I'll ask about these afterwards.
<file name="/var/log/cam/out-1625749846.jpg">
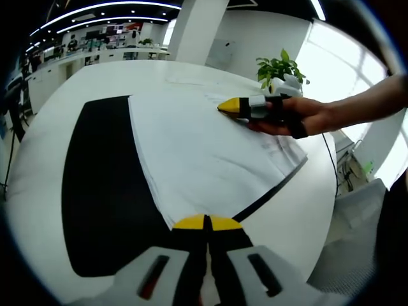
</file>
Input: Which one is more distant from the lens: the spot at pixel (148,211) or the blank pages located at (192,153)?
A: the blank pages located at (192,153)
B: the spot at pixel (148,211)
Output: A
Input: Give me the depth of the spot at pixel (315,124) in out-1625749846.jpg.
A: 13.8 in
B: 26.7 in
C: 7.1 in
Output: C
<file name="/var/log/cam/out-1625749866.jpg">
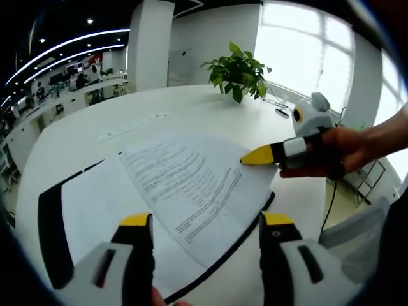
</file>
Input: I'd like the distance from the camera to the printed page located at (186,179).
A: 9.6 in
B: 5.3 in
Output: A
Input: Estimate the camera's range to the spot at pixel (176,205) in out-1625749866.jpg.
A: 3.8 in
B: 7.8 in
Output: B
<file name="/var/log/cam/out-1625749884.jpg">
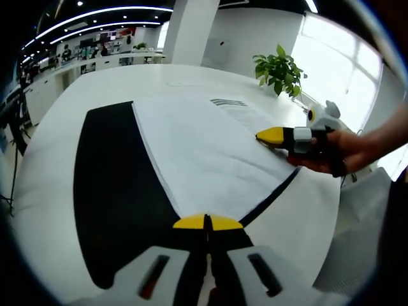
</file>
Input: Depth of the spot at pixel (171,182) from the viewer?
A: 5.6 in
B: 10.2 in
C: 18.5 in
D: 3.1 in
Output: A
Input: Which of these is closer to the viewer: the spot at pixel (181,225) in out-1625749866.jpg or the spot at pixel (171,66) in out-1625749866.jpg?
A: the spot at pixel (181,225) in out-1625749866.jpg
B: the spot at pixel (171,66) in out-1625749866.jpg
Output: A
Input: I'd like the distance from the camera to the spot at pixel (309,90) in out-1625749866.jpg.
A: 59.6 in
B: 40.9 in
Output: A
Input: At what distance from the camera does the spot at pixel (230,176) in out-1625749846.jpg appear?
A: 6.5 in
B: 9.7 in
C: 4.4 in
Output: A
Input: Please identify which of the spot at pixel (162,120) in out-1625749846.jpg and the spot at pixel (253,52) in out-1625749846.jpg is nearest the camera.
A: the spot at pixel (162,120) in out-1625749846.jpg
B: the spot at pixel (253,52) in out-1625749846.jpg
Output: A
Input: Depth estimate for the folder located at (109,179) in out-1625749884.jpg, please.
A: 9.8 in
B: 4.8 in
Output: B
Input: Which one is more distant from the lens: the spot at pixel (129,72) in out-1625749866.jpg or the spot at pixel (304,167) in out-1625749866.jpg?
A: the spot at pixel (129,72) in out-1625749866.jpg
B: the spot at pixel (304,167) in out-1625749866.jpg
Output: A
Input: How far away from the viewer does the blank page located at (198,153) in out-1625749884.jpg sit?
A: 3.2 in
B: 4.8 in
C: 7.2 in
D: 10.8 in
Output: C
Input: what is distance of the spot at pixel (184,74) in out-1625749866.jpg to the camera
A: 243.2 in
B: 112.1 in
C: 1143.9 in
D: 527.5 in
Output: B
